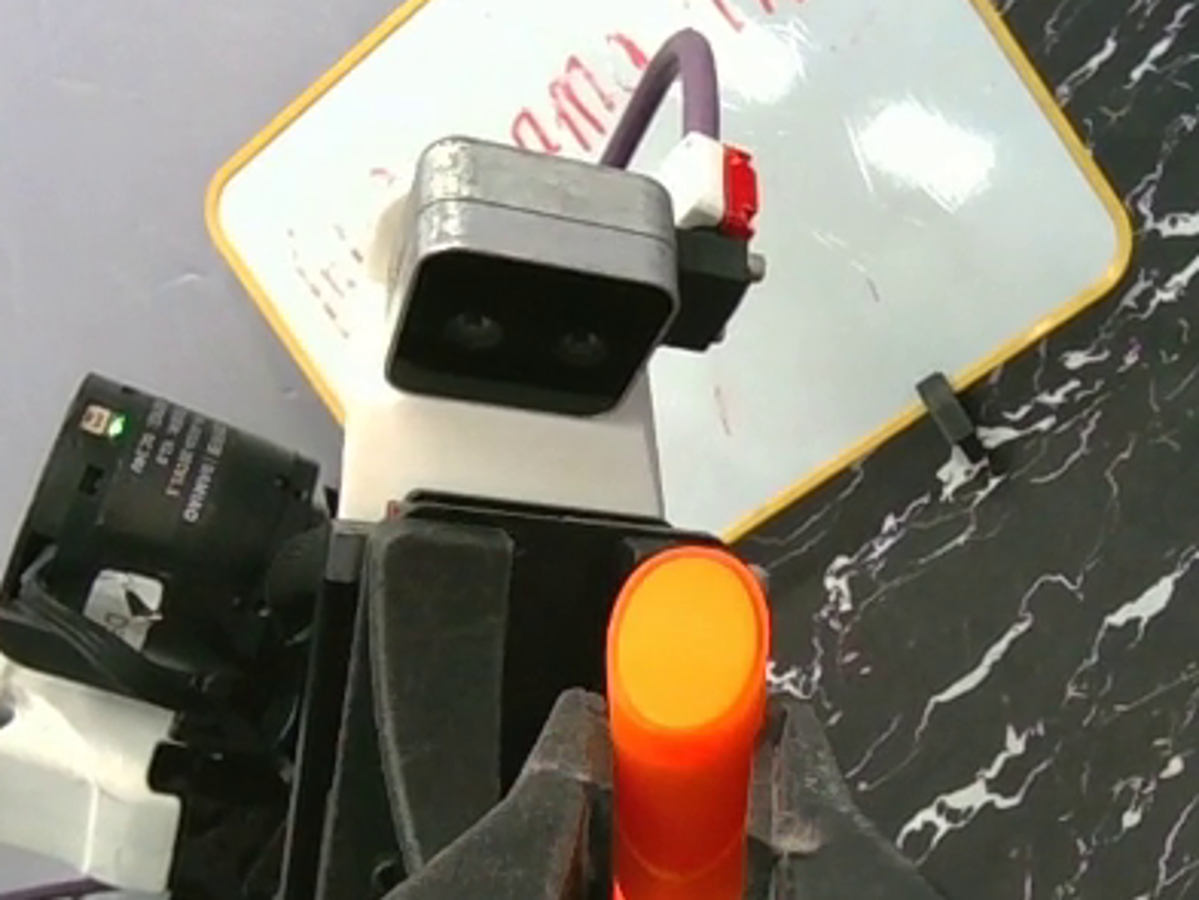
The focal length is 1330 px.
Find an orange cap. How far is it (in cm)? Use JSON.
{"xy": [687, 611], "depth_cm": 12.9}
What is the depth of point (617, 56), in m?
0.565
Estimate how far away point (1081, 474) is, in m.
0.537
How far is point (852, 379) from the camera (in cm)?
57.8
